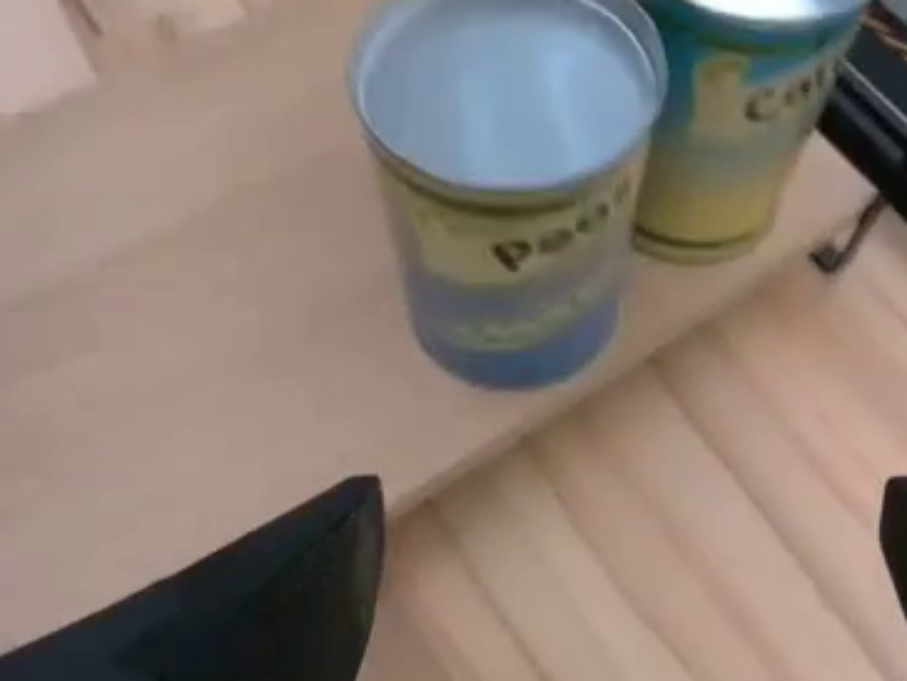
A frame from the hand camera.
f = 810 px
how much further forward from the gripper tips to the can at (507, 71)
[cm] ~9.4 centimeters
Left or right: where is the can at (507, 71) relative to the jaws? Left
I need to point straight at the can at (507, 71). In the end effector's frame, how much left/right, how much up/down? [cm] Left: 2.4 centimeters and up: 5.4 centimeters
